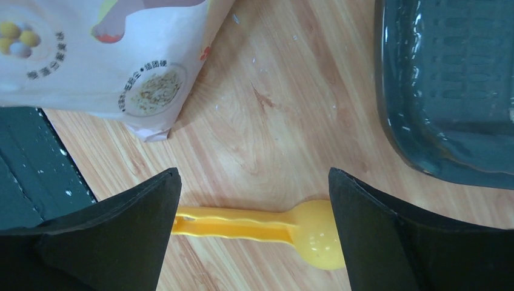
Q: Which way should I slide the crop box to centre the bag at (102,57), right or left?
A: left
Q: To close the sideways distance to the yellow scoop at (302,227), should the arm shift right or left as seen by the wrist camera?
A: right
